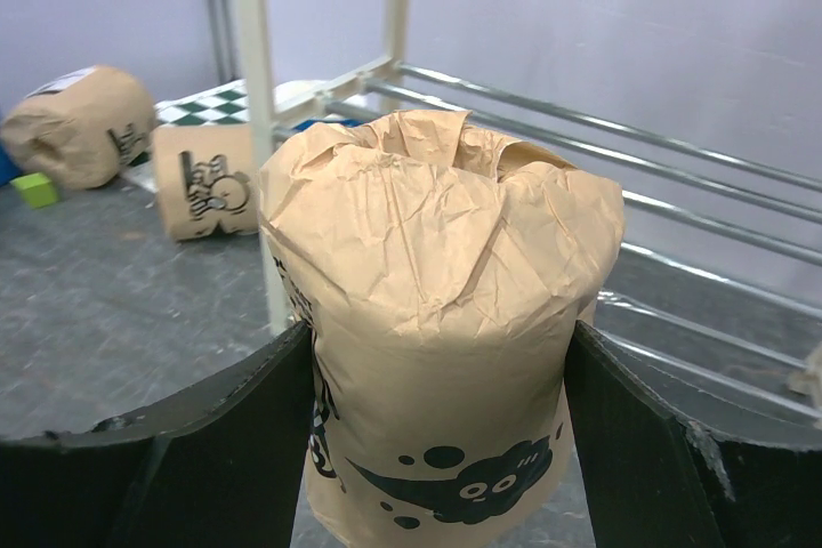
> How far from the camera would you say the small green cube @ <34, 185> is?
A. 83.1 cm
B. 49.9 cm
B
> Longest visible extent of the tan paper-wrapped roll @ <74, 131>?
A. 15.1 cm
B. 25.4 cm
A
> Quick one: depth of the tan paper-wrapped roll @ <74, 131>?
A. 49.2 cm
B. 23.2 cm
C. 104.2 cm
A
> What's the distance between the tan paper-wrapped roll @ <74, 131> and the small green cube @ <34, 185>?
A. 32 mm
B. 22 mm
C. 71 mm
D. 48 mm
C
